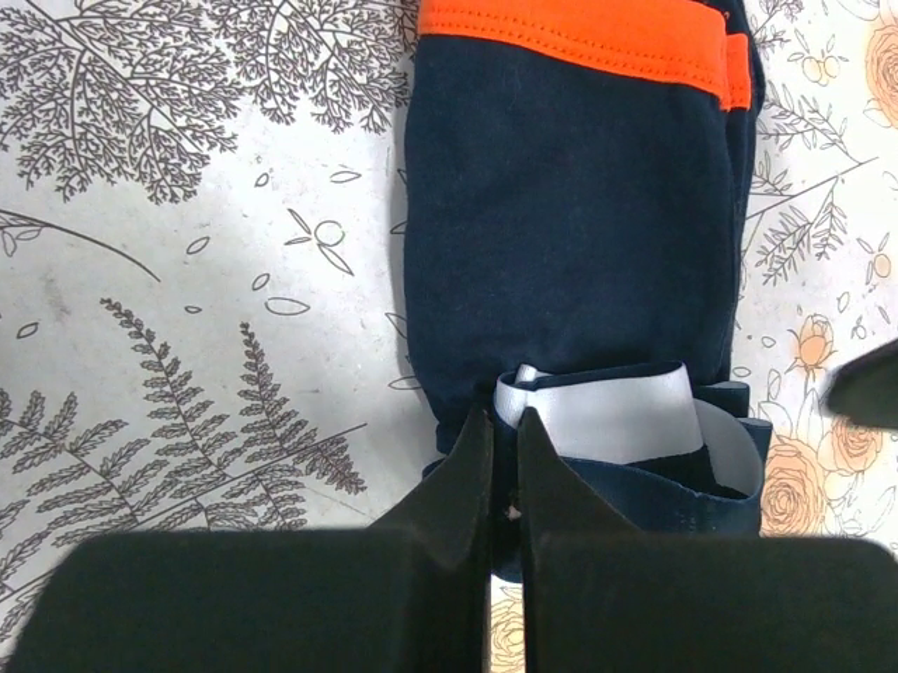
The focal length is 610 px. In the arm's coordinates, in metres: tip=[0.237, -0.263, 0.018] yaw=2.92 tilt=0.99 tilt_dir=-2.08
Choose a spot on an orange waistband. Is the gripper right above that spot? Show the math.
Orange waistband: pixel (658, 41)
Where the gripper would land: (488, 415)
Offset right in the image ≈ 0.027 m
Offset up in the image ≈ 0.090 m
Image right, in the arm's axes = (cos(yaw), sin(yaw)) = (cos(2.92), sin(2.92)) = (-0.976, 0.220)
Image up, in the arm's axes = (-sin(yaw), cos(yaw)) = (-0.220, -0.976)
Move = offset right · image right + offset up · image up = 0.027 · (-0.976, 0.220) + 0.090 · (-0.220, -0.976) = (-0.046, -0.082) m
New position = tip + move = (0.237, -0.263) + (-0.046, -0.082) = (0.191, -0.345) m
Distance to move = √((-0.046)² + (-0.082)²) = 0.094 m
Lined up (within 0.02 m)? 0.094 ≥ 0.02, so no
